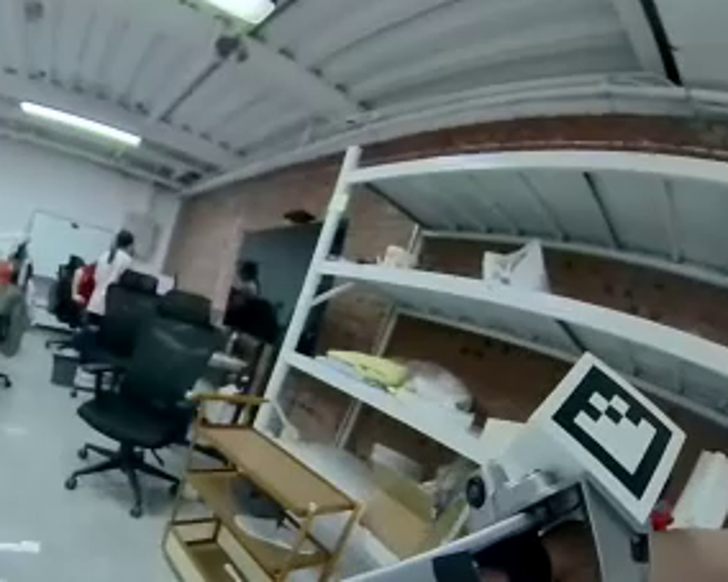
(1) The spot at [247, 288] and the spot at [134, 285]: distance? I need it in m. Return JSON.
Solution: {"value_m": 1.162}
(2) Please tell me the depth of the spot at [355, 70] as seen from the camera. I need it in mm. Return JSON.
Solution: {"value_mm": 2745}
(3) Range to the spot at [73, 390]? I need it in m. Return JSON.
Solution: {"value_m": 2.587}
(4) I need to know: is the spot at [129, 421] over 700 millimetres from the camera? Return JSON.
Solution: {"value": true}
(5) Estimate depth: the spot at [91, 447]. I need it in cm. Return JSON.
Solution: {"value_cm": 169.9}
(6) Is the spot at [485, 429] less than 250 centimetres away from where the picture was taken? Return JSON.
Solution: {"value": true}
